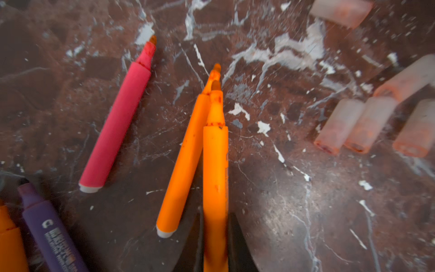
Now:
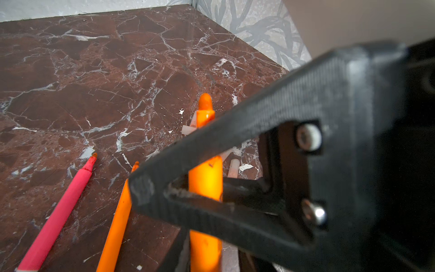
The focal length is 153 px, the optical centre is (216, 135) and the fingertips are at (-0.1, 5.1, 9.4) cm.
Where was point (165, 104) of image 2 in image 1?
out of view
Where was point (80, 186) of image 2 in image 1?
[137, 90]
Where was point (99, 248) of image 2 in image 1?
[162, 184]
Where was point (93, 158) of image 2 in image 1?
[151, 47]
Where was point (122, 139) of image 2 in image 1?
[194, 15]
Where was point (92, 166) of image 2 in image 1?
[150, 60]
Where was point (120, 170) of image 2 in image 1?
[190, 76]
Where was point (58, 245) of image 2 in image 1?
[119, 163]
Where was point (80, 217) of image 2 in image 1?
[140, 136]
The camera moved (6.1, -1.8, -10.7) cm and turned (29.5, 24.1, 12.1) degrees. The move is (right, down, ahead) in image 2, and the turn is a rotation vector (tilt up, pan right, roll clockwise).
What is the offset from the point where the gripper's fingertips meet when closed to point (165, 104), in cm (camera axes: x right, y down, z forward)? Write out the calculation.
Same point in image 1: out of view, so can't triangulate
Depth by eye ≈ 30.3 cm
Right of the camera ≈ -10.2 cm
Down from the camera ≈ -5.8 cm
Offset = (right, down, depth) − fingertips = (-10.2, -5.8, 30.3) − (-0.1, 5.1, 9.4) = (-10.1, -10.9, 20.9) cm
Between the fingers? no
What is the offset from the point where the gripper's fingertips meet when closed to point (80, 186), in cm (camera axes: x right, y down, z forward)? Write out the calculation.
Same point in image 1: (137, 90)
Lens distortion: small
Without the rotation = (137, 90) rotated by (-29.5, -24.1, -12.1) degrees = (19, 205)
Parallax in x = 19 − 80 = -61 px
Pixels from centre = 19 − 216 = -197 px
Depth = (focal length × move right − pixels from centre × move ahead) ÷ parallax = (153 × 6.1 − (-197) × (-10.7)) ÷ (-61) = (933.3 − 2107.9) ÷ (-61) = -1174.6 ÷ (-61) = 19.3 cm
Right of the camera ≈ -17.3 cm
Down from the camera ≈ 6.1 cm
Offset = (right, down, depth) − fingertips = (-17.3, 6.1, 19.3) − (-0.1, 5.1, 9.4) = (-17.2, 1.0, 9.9) cm
Between the fingers? no
